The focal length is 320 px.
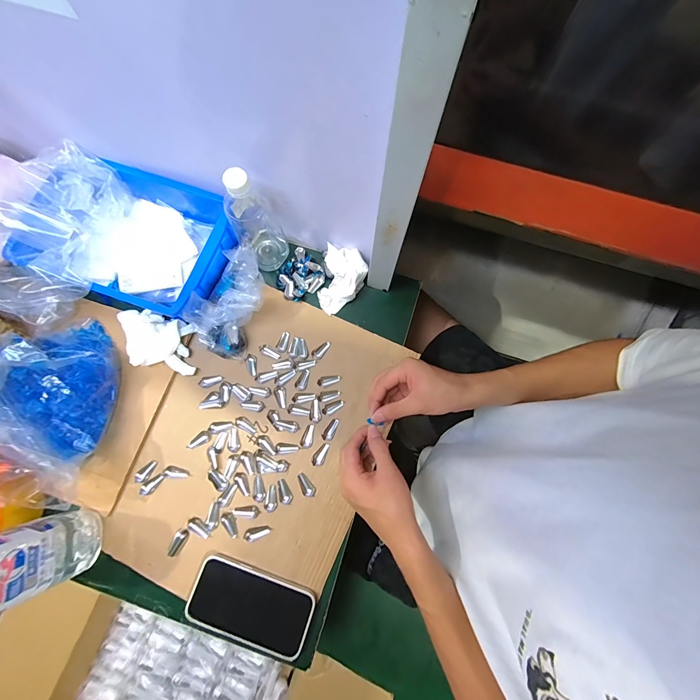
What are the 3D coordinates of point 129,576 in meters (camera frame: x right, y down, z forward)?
(-0.310, 0.318, 0.455)

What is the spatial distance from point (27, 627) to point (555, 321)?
1.45m

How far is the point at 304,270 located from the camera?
57.0 centimetres

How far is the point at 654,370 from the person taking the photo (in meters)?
0.35

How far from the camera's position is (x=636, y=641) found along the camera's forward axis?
180 mm

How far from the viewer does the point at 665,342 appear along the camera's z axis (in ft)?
1.15

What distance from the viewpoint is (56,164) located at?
48.9 cm

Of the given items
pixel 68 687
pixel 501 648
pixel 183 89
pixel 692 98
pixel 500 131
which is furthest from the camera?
pixel 68 687

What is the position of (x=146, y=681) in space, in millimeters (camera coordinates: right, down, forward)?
(-402, 655, 640)

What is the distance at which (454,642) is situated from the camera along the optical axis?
32.9cm

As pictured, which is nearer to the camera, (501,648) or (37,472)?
(501,648)

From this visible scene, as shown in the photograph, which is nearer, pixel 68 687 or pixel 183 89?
pixel 183 89

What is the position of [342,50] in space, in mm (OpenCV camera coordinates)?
(-6, -255, 276)

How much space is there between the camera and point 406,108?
10.31 inches

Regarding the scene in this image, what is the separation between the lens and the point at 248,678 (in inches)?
24.69

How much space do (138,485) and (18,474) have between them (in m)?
0.14

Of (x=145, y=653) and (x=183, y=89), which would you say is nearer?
(x=183, y=89)

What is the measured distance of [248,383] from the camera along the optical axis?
522 mm

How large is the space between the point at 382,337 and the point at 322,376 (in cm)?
12.0

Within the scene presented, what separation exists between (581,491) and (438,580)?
181 millimetres

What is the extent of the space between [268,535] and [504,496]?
32.9 cm

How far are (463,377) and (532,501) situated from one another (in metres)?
0.15

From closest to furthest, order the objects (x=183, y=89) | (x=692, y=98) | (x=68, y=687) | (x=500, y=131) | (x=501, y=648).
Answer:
(x=501, y=648) → (x=183, y=89) → (x=692, y=98) → (x=500, y=131) → (x=68, y=687)
